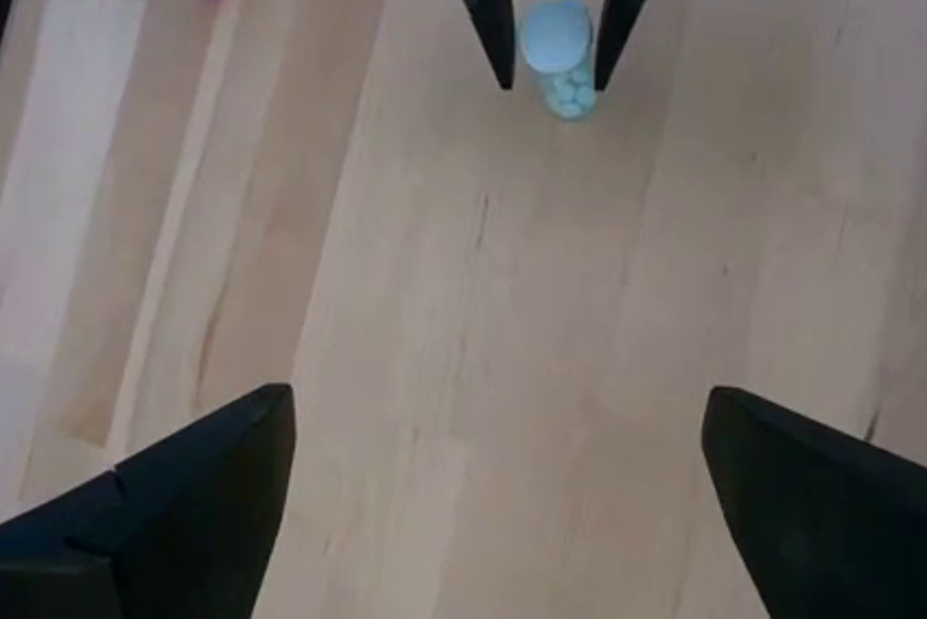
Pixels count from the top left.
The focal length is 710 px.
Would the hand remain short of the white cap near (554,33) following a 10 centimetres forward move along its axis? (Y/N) Y
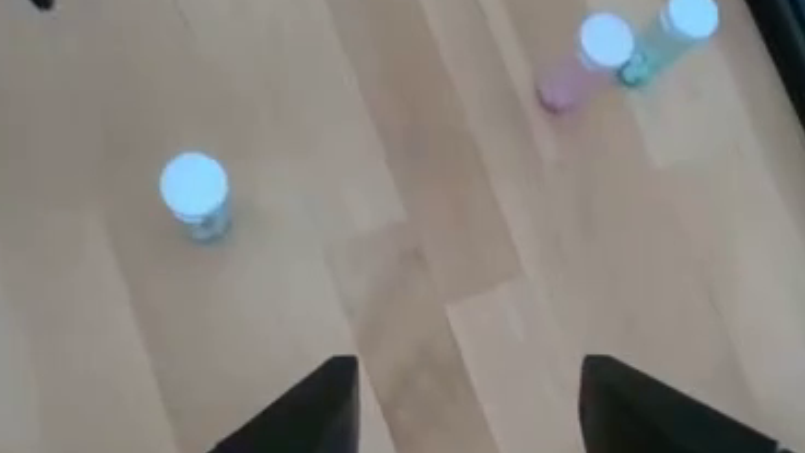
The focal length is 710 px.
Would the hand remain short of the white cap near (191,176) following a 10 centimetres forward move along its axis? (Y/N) Y
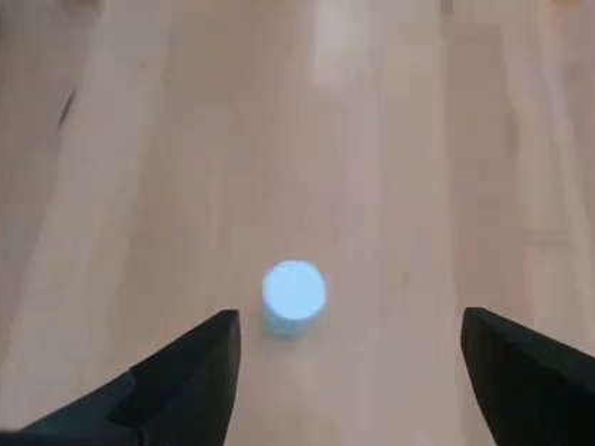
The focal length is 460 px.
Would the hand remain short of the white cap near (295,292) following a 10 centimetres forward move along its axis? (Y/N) N
